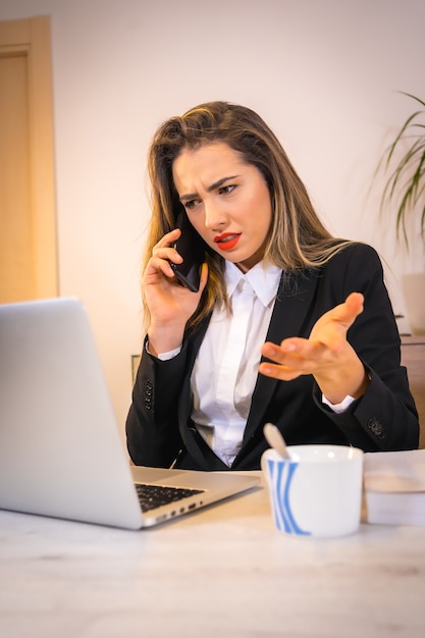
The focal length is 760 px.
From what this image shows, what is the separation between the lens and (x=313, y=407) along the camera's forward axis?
1.45 meters

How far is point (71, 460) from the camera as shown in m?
0.80

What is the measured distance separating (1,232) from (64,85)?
72 centimetres

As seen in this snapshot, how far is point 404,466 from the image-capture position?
2.95ft

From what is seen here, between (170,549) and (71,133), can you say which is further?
(71,133)

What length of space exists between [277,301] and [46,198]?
2.07 metres

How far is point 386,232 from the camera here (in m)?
3.00

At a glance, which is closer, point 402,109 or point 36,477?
point 36,477

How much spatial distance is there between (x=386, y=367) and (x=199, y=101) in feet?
6.74

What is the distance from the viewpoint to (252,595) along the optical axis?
0.59 m

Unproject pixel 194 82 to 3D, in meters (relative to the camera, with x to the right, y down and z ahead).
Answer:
(-0.08, -0.99, 3.17)

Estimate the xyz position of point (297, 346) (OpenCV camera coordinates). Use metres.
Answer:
(0.10, 0.03, 0.88)

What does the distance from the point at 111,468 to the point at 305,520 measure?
200 millimetres

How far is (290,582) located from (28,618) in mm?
209

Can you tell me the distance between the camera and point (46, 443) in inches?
32.4

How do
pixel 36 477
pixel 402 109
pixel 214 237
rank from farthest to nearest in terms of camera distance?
pixel 402 109
pixel 214 237
pixel 36 477

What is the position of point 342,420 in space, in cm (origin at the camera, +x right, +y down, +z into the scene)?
(20, 16, 119)

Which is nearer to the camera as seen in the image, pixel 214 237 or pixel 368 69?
pixel 214 237

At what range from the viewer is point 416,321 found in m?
3.00

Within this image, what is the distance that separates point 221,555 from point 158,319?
3.06 ft

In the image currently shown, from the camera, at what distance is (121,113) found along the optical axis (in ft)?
10.7

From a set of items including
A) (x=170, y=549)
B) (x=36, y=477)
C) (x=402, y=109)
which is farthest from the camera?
(x=402, y=109)

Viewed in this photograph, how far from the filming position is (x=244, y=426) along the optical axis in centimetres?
153
